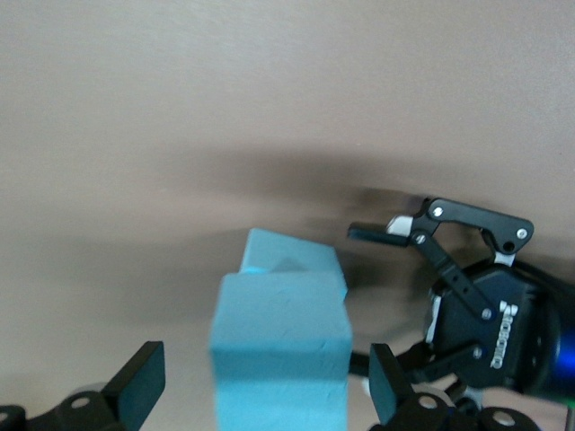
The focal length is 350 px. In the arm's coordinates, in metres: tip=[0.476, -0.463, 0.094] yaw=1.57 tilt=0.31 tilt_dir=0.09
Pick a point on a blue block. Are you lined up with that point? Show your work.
Blue block: pixel (280, 341)
Spot straight below the gripper: (268, 350)
Gap right in the image ~ 0.006 m
Gap up in the image ~ 0.016 m
Image right, in the arm's axes = (cos(yaw), sin(yaw)) = (cos(1.57), sin(1.57)) = (0.001, 1.000)
Image up, in the arm's axes = (-sin(yaw), cos(yaw)) = (-1.000, 0.001)
Move = gap right * image right + gap up * image up = 0.006 * (0.001, 1.000) + 0.016 * (-1.000, 0.001) = (-0.016, 0.006) m
New position = tip + move = (0.476, -0.463) + (-0.016, 0.006) = (0.460, -0.457) m
Distance to move = sqrt((-0.016)**2 + 0.006**2) = 0.017 m
Lined up (within 0.02 m)? 0.017 < 0.02, so yes
